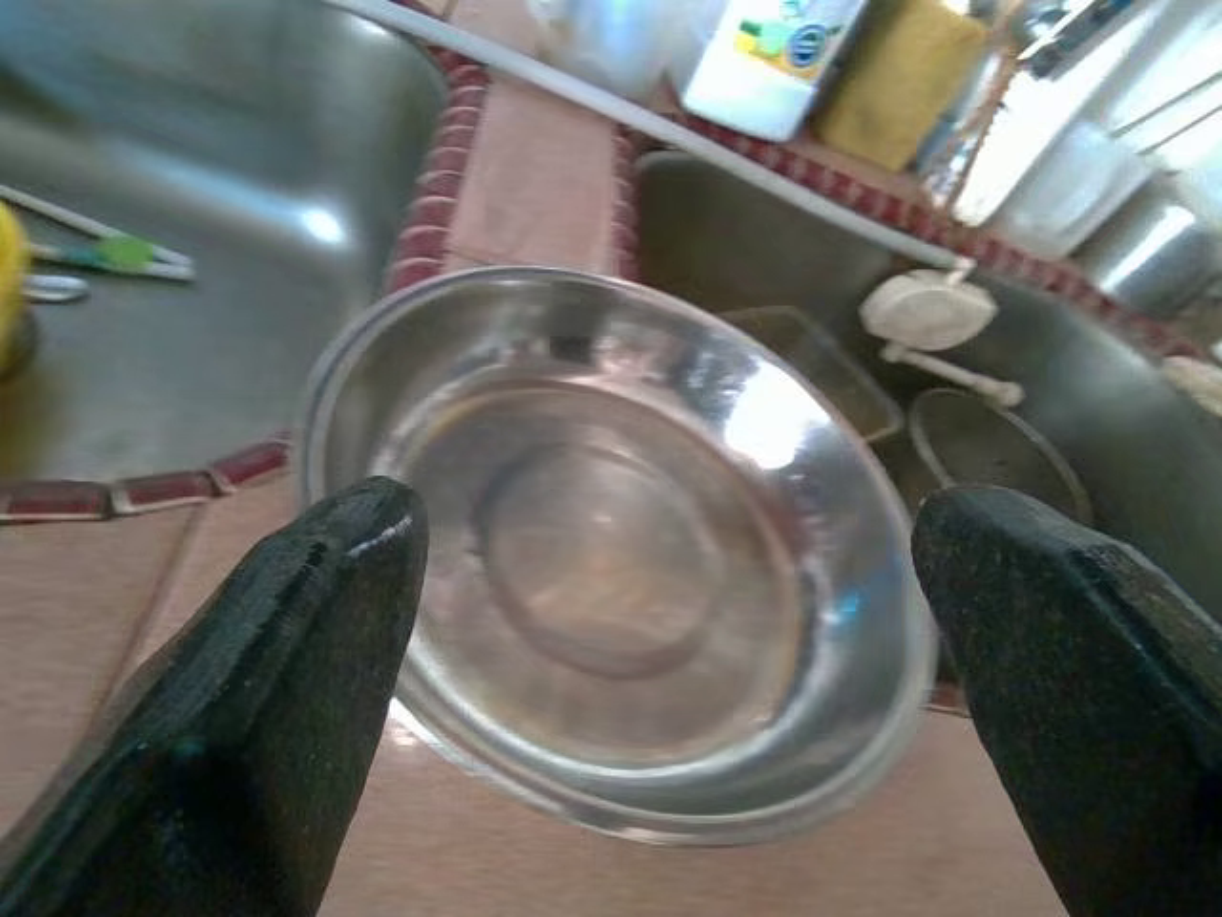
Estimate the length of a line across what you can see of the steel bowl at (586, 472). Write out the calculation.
True size ≈ 15.0 cm
Edges: (488, 269), (763, 837)
Apparent size = √((763 − 488)² + (837 − 269)²) = 631 px
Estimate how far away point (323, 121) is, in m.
0.404
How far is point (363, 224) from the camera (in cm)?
42.1
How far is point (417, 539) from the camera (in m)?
0.094
